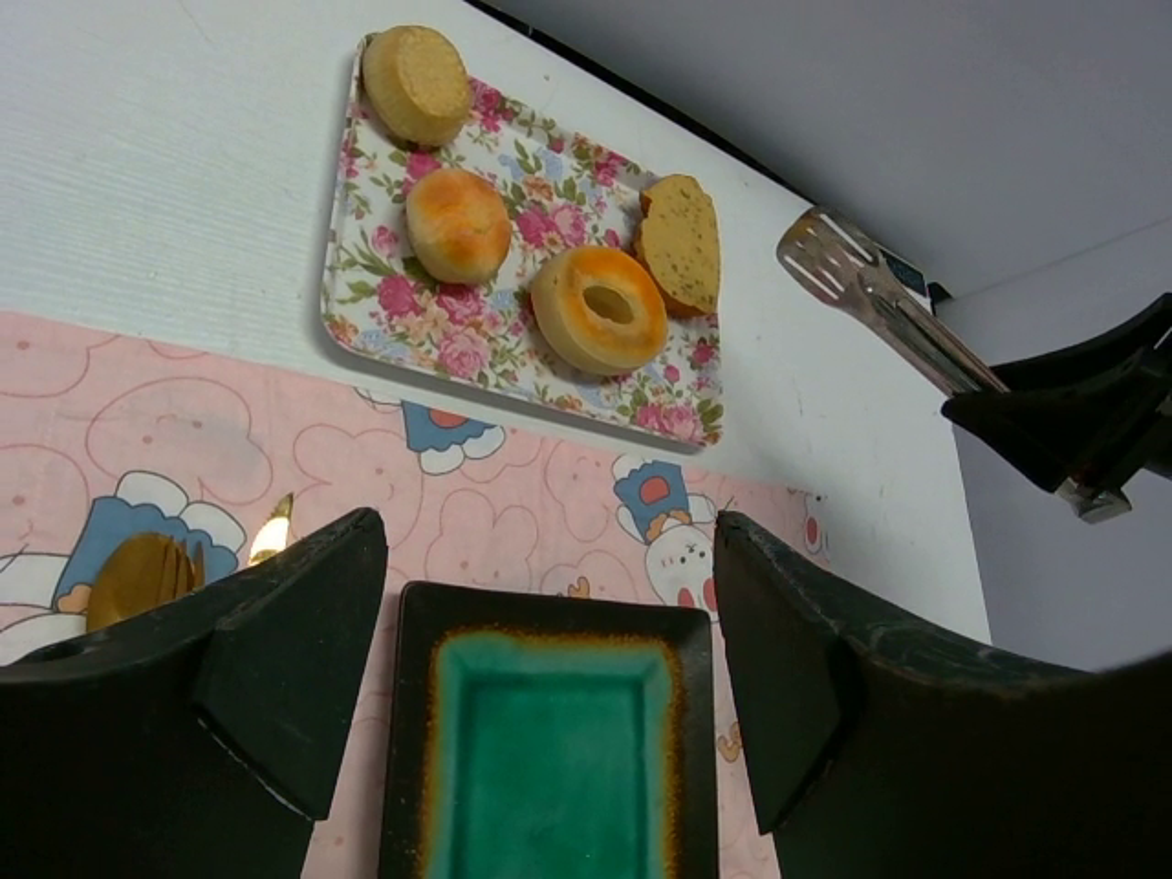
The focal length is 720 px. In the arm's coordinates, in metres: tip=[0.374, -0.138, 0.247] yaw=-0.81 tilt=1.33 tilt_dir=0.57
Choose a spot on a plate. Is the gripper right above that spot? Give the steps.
Plate: at (555, 751)
Spot straight below the gripper: (247, 634)
Offset right in the image ≈ 0.165 m
Offset up in the image ≈ -0.048 m
Image right, in the arm's axes = (cos(yaw), sin(yaw)) = (cos(-0.81), sin(-0.81)) = (0.689, -0.724)
Image up, in the arm's axes = (-sin(yaw), cos(yaw)) = (0.724, 0.689)
Move = offset right * image right + offset up * image up = 0.165 * (0.689, -0.724) + (-0.048) * (0.724, 0.689) = (0.079, -0.153) m
Target = tip + move = (0.374, -0.138) + (0.079, -0.153) = (0.453, -0.291) m
Length of the move = sqrt(0.079^2 + (-0.153)^2) = 0.172 m
Lined up (within 0.02 m)? 0.172 >= 0.02, so no
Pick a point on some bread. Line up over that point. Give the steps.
Bread: at (599, 312)
Spot straight below the gripper: (247, 634)
Offset right in the image ≈ 0.172 m
Offset up in the image ≈ 0.214 m
Image right, in the arm's axes = (cos(yaw), sin(yaw)) = (cos(-0.81), sin(-0.81)) = (0.689, -0.724)
Image up, in the arm's axes = (-sin(yaw), cos(yaw)) = (0.724, 0.689)
Move = offset right * image right + offset up * image up = 0.172 * (0.689, -0.724) + 0.214 * (0.724, 0.689) = (0.273, 0.023) m
Target = tip + move = (0.374, -0.138) + (0.273, 0.023) = (0.647, -0.115) m
Length of the move = sqrt(0.273^2 + 0.023^2) = 0.274 m
Lined up before moving (within 0.02 m)? 0.274 >= 0.02, so no
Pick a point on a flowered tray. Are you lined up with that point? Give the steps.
Flowered tray: at (572, 191)
Spot straight below the gripper: (247, 634)
Offset right in the image ≈ 0.162 m
Offset up in the image ≈ 0.319 m
Image right, in the arm's axes = (cos(yaw), sin(yaw)) = (cos(-0.81), sin(-0.81)) = (0.689, -0.724)
Image up, in the arm's axes = (-sin(yaw), cos(yaw)) = (0.724, 0.689)
Move = offset right * image right + offset up * image up = 0.162 * (0.689, -0.724) + 0.319 * (0.724, 0.689) = (0.343, 0.103) m
Target = tip + move = (0.374, -0.138) + (0.343, 0.103) = (0.717, -0.035) m
Length of the move = sqrt(0.343^2 + 0.103^2) = 0.358 m
Lined up (within 0.02 m)? 0.358 >= 0.02, so no
